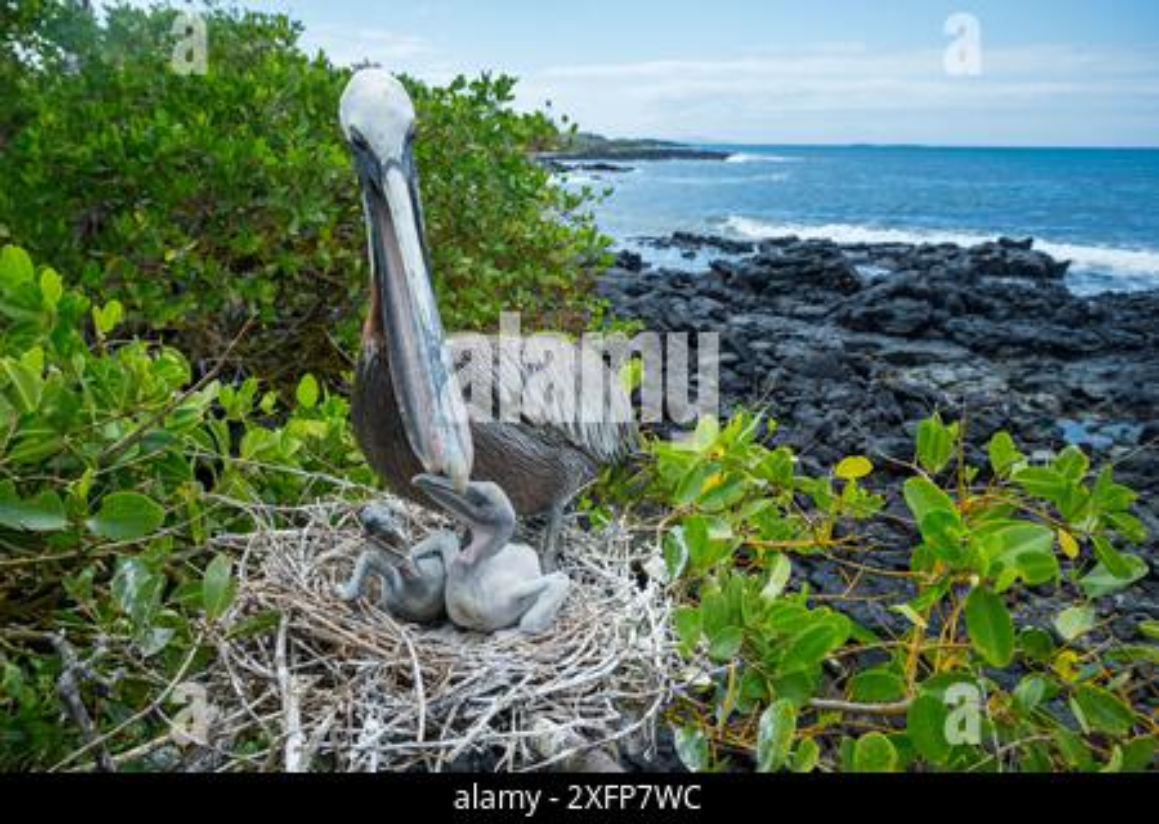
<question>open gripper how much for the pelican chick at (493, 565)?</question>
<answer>The true width of the pelican chick at (493, 565) is 0.10 m.</answer>
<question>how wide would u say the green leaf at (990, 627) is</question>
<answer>The span of the green leaf at (990, 627) from edge to edge is 0.04 m.</answer>
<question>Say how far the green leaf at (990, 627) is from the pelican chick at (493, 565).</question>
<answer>A string stretched from the green leaf at (990, 627) to the pelican chick at (493, 565) would measure 0.52 m.</answer>
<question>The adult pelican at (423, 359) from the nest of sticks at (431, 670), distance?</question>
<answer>The segment joining the adult pelican at (423, 359) and the nest of sticks at (431, 670) has a length of 0.31 m.</answer>
